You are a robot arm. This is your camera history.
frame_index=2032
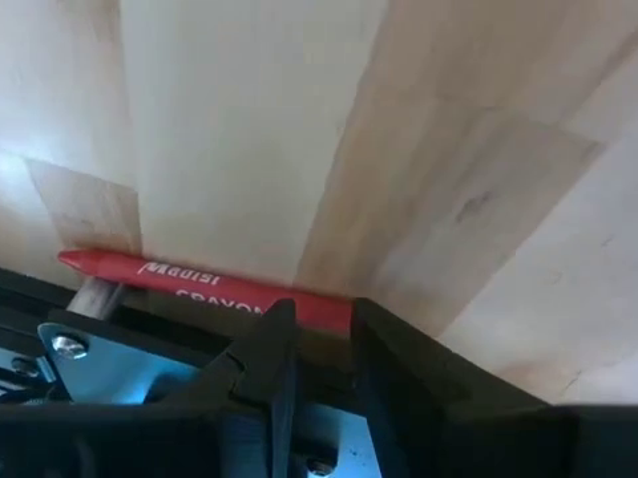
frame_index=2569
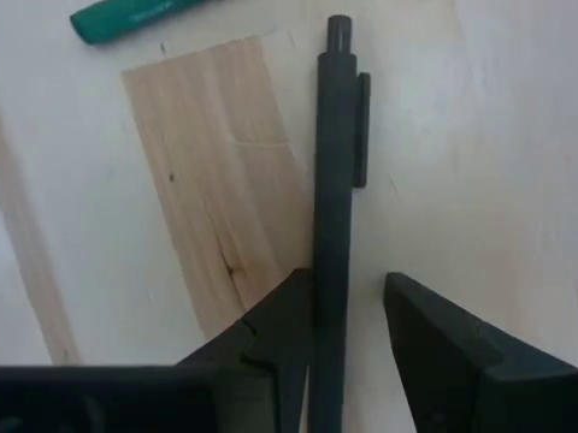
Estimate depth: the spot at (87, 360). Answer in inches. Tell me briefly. Close to 4 inches.
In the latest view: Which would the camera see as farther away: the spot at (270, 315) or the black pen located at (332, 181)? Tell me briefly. Looks like the black pen located at (332, 181).
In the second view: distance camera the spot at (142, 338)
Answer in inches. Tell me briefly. 4 inches, roughly.
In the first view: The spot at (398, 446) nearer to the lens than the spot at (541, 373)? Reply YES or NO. YES
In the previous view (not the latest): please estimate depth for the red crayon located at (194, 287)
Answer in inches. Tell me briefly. Roughly 5 inches.
